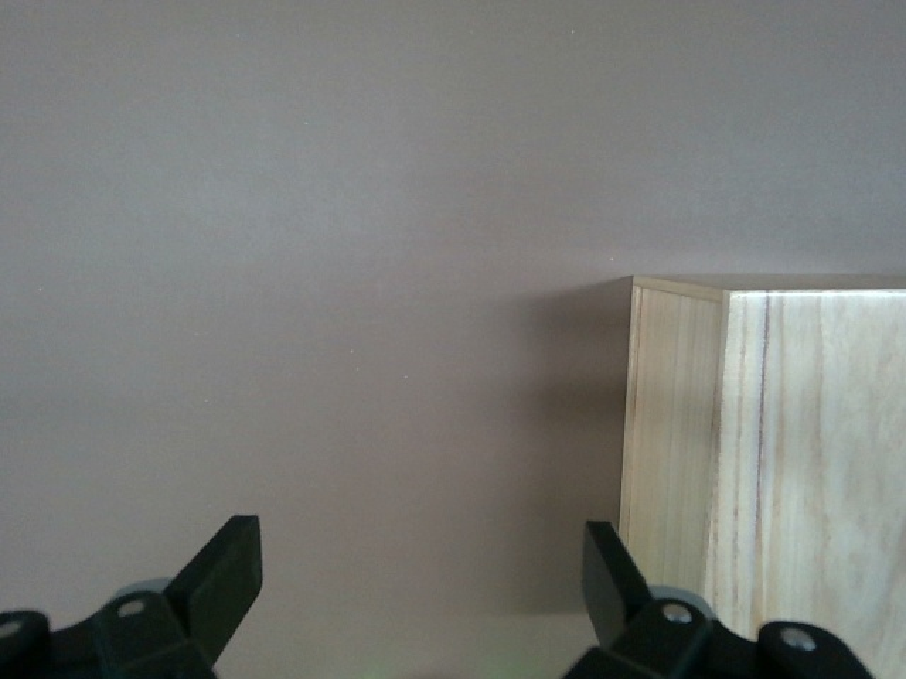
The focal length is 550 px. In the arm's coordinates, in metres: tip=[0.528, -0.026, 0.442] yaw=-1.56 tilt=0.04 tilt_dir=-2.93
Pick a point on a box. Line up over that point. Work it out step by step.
Box: pixel (765, 453)
Where the gripper would land: (444, 348)
Offset right in the image ≈ 0.244 m
Offset up in the image ≈ -0.056 m
Image right, in the arm's axes = (cos(yaw), sin(yaw)) = (cos(-1.56), sin(-1.56)) = (0.011, -1.000)
Image up, in the arm's axes = (-sin(yaw), cos(yaw)) = (1.000, 0.011)
Move = offset right × image right + offset up × image up = 0.244 × (0.011, -1.000) + (-0.056) × (1.000, 0.011) = (-0.053, -0.245) m
New position = tip + move = (0.528, -0.026) + (-0.053, -0.245) = (0.475, -0.271) m
Distance to move = √((-0.053)² + (-0.245)²) = 0.251 m
Lined up to begin with (within 0.02 m)? 0.251 ≥ 0.02, so no
